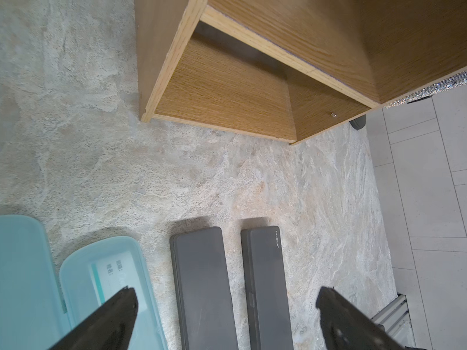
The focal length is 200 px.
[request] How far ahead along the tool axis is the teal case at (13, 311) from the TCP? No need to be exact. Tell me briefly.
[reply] 4 centimetres from the fingertips.
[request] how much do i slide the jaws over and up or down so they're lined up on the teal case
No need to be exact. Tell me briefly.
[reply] Approximately 18 centimetres left and 7 centimetres down.
